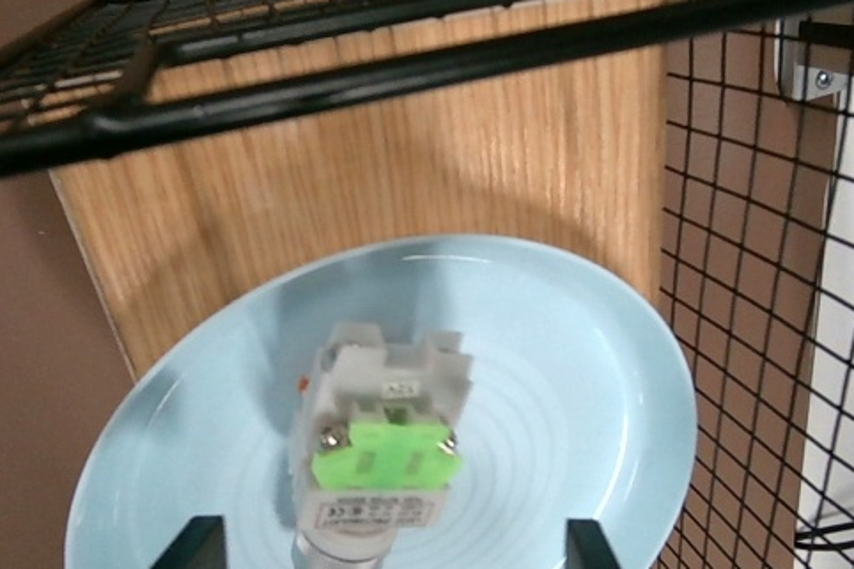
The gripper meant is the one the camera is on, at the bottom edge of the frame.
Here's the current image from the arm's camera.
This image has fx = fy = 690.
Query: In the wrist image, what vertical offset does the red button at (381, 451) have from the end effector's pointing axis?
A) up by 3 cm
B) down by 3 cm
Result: A
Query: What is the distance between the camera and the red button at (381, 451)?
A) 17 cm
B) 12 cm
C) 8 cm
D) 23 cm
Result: A
